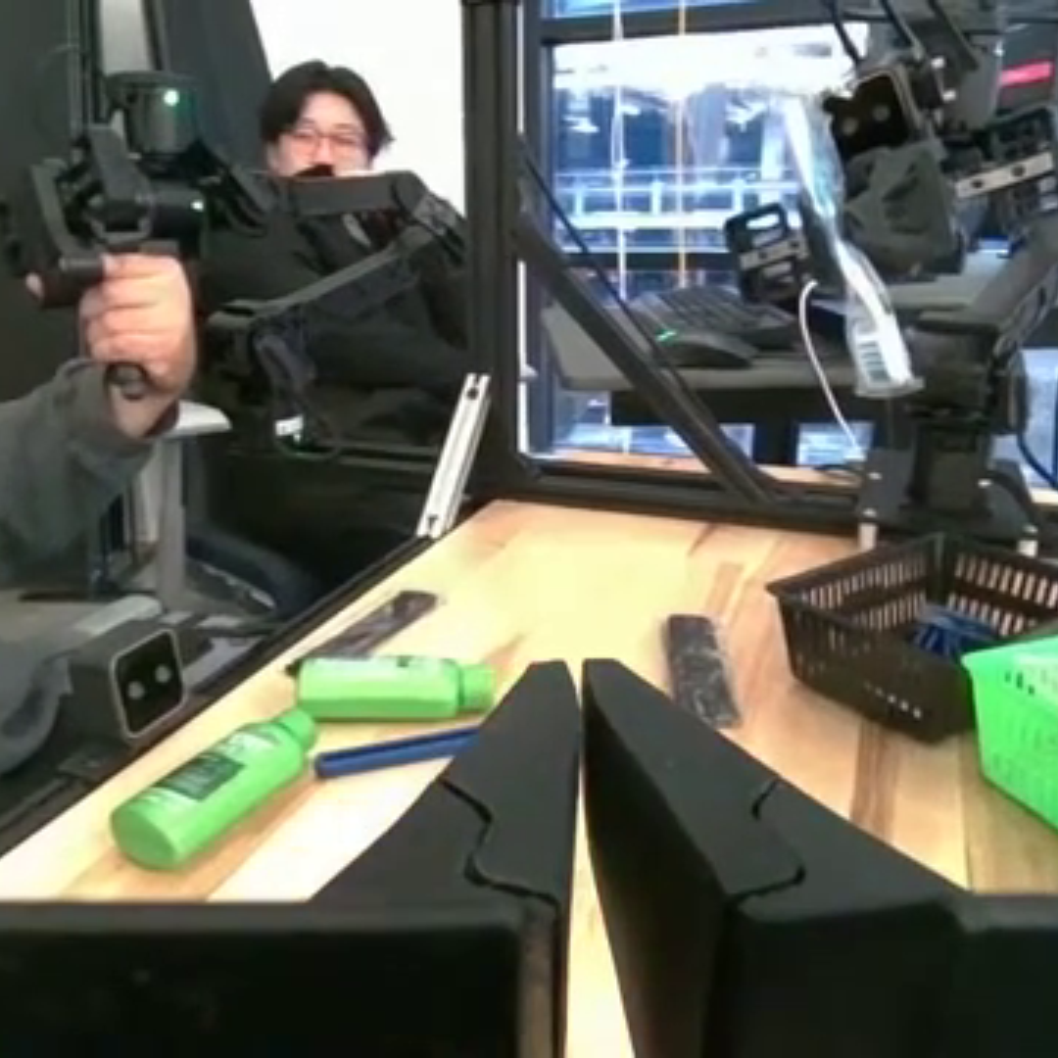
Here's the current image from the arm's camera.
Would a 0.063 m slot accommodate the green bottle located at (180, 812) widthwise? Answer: Yes.
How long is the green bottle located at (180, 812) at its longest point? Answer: Roughly 0.09 m.
